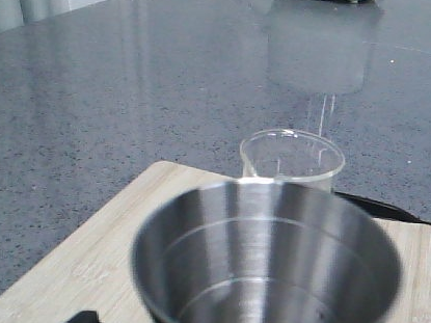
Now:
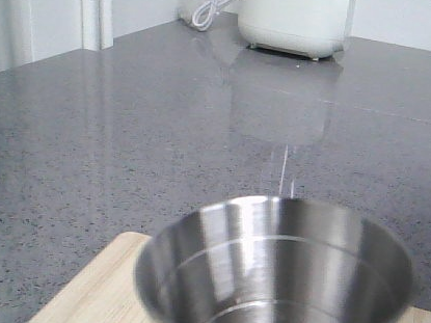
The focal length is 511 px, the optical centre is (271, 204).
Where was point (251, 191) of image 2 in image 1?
[285, 127]
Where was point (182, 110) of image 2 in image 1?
[216, 53]
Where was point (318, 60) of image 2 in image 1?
[357, 3]
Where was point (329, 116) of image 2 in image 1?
[368, 56]
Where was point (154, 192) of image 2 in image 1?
[188, 129]
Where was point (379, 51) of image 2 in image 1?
out of view
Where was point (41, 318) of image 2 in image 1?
[78, 235]
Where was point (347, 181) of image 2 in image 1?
[385, 117]
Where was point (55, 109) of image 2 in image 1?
[91, 54]
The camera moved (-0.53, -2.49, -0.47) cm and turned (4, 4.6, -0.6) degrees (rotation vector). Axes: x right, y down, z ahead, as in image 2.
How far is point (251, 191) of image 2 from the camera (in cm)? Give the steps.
Match in image 1: (285, 127)
Lens distortion: small
With the camera's turn undone = (285, 127) rotated by (-4, -4.6, 0.6) degrees = (245, 163)
Parallax in y = 163 - 191 = -28 px
Pixels from centre = 163 - 204 = -41 px
Depth = (focal length * move down - pixels from centre * move ahead) / parallax = (511 * (-2.49) - (-41) * (-0.47)) / (-28) = (-1272.39 - 19.27) / (-28) = -1291.66 / (-28) = 46.1 cm
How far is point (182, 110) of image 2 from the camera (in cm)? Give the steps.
Match in image 1: (216, 53)
Lens distortion: small
With the camera's turn undone = (216, 53) rotated by (-4, -4.6, 0.6) degrees = (177, 89)
Parallax in y = 89 - 110 = -21 px
Pixels from centre = 89 - 204 = -115 px
Depth = (focal length * move down - pixels from centre * move ahead) / parallax = (511 * (-2.49) - (-115) * (-0.47)) / (-21) = (-1272.39 - 54.05) / (-21) = -1326.44 / (-21) = 63.2 cm
